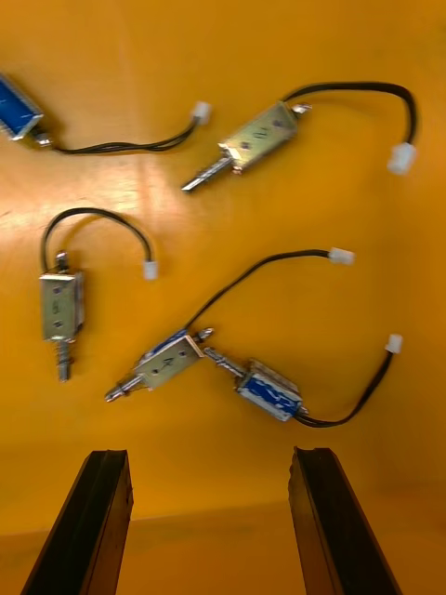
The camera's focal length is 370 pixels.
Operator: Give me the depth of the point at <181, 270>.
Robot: 0.170 m
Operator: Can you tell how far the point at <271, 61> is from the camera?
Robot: 0.153 m
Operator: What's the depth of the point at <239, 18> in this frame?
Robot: 0.150 m
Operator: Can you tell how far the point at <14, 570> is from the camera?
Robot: 0.177 m
